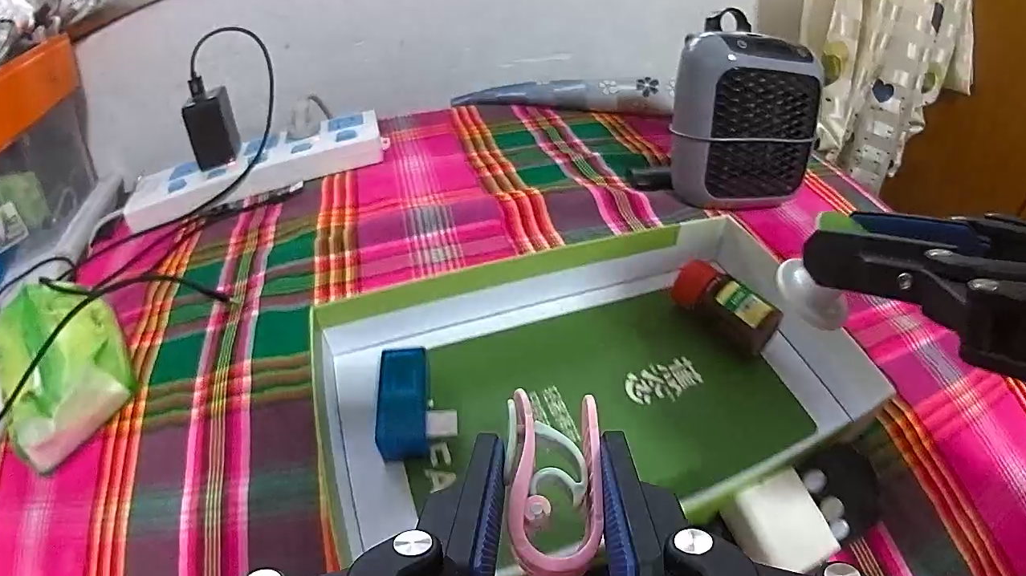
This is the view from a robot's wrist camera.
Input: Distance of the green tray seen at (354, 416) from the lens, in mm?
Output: 213 mm from the camera.
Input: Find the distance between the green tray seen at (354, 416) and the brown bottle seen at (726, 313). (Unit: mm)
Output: approx 185 mm
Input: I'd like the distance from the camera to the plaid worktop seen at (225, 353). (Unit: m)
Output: About 0.235 m.
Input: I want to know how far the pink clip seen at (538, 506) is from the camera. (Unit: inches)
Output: Close to 4.1 in.
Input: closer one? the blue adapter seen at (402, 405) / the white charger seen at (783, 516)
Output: It looks like the white charger is nearer.
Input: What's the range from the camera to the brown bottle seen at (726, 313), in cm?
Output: Looks like 23.4 cm.
